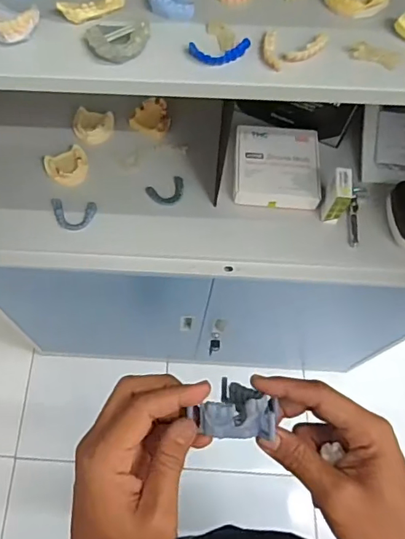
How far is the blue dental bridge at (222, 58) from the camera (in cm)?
45.4
